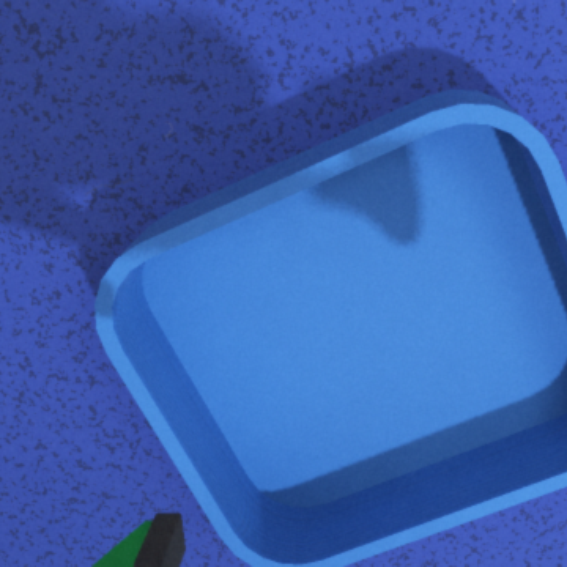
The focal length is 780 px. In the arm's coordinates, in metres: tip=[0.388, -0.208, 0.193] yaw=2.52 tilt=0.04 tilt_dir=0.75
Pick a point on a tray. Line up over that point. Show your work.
Tray: pixel (375, 337)
Where the gripper would land: (384, 328)
Error right in the image ~ -0.003 m
Error up in the image ~ -0.004 m
Image right, in the arm's axes = (cos(yaw), sin(yaw)) = (cos(2.52), sin(2.52)) = (-0.813, 0.582)
Image up, in the arm's axes = (-sin(yaw), cos(yaw)) = (-0.582, -0.813)
Move = error right * image right + error up * image up = -0.003 * (-0.813, 0.582) + (-0.004) * (-0.582, -0.813) = (0.005, 0.002) m
New position = tip + move = (0.388, -0.208) + (0.005, 0.002) = (0.393, -0.206) m
Distance to move = sqrt(0.005**2 + 0.002**2) = 0.005 m
Already lined up (within 0.02 m)? 0.005 < 0.02, so yes
